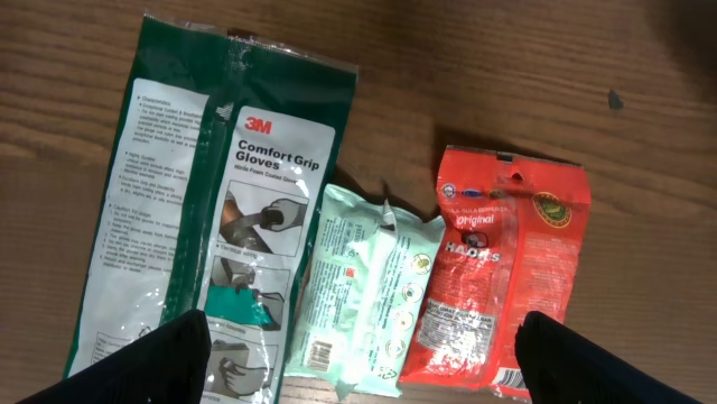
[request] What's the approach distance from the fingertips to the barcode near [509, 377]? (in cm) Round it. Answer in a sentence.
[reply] Measured along the approach axis, the fingertips are short of the barcode near [509, 377] by 9 cm.
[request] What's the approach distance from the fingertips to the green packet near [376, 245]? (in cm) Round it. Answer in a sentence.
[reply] Measured along the approach axis, the fingertips are short of the green packet near [376, 245] by 12 cm.
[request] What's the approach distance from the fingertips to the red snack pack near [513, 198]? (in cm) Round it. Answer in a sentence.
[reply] Measured along the approach axis, the fingertips are short of the red snack pack near [513, 198] by 14 cm.
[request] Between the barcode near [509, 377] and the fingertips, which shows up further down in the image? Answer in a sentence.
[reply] The barcode near [509, 377] is further down in the image.
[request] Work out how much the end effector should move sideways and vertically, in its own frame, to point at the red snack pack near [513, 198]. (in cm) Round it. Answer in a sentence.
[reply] To center the red snack pack near [513, 198] on the tool axis, the gripper moves 10 cm to the right and 3 cm down.
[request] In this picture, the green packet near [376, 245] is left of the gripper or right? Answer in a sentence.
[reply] To center on the green packet near [376, 245], the arm must translate right.
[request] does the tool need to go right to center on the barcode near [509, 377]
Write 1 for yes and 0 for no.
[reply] 1
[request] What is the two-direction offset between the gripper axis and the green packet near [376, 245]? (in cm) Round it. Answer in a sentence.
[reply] The alignment correction needed for the green packet near [376, 245] in the gripper's own frame is 1 cm to the right and 5 cm down.
